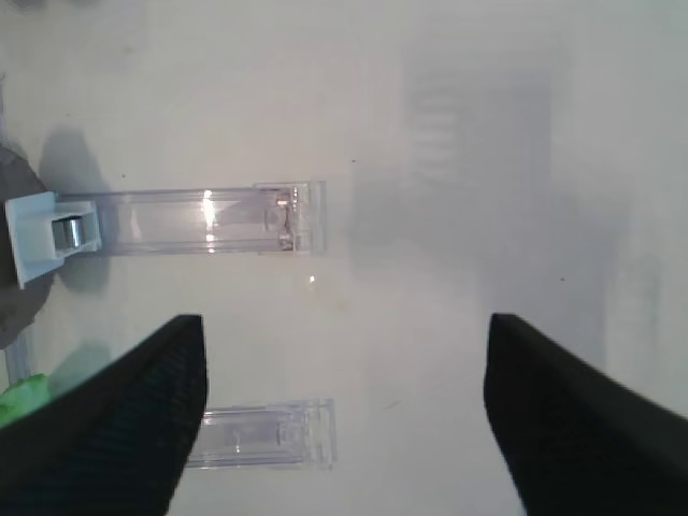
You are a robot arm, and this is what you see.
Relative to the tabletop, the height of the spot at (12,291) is 5 centimeters.
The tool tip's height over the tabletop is 16 centimeters.
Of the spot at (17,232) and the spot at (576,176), the spot at (576,176) is lower.
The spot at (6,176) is 4 centimeters above the tabletop.
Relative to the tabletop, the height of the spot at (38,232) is 4 centimeters.
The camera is 28 centimeters above the tabletop.
